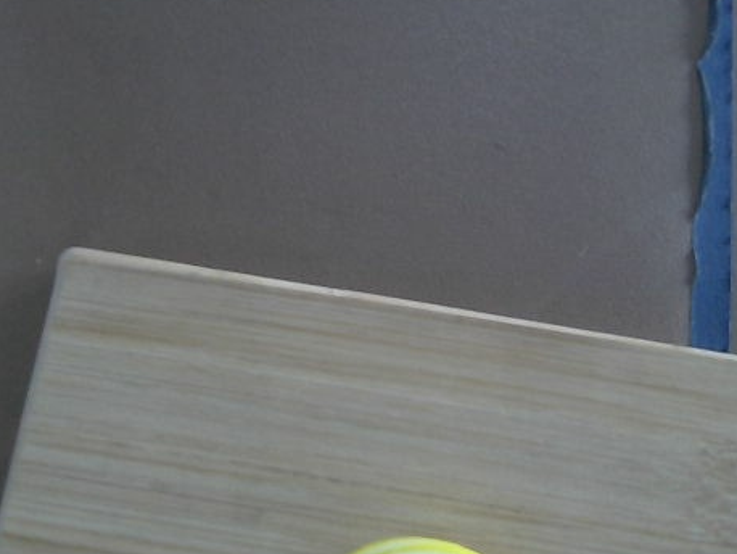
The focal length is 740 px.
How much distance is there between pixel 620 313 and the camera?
0.190 metres

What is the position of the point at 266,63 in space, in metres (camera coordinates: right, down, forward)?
(-0.027, -0.057, 0.201)

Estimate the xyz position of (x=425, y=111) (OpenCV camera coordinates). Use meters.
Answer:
(0.015, -0.044, 0.199)

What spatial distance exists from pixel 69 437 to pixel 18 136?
8.3cm

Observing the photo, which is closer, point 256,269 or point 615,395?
point 615,395

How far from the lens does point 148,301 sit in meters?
0.170

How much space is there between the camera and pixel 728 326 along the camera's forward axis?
7.47 inches

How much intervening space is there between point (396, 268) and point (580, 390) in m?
0.055

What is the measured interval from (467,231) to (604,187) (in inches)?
1.49

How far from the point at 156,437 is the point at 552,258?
4.20 inches

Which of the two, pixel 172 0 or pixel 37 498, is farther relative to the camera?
pixel 172 0

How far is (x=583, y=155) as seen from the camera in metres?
0.198

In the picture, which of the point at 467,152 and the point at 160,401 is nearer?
the point at 160,401

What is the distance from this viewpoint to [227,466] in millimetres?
162

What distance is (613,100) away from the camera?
201mm

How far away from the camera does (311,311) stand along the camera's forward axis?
170mm

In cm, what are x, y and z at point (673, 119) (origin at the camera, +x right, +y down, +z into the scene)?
(8.1, -4.1, 20.0)

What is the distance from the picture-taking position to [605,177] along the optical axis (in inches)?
7.75

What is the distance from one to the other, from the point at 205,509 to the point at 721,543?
4.47 inches

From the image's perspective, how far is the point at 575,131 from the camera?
19.9 cm

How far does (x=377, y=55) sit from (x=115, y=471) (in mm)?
124
